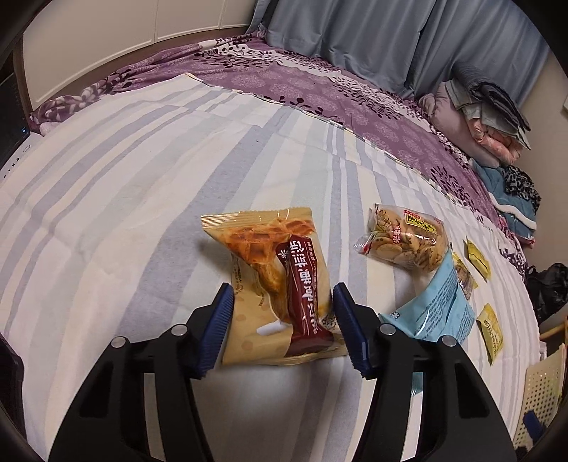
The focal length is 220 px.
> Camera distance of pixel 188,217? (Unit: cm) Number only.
15.7
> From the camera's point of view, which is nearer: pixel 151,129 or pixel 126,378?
pixel 126,378
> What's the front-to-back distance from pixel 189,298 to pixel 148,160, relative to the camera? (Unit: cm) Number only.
6.0
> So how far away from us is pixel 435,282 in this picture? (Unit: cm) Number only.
13.3
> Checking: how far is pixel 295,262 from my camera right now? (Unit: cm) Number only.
12.3
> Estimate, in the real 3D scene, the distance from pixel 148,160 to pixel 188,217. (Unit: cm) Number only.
9.1
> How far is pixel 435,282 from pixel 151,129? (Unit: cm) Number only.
34.2
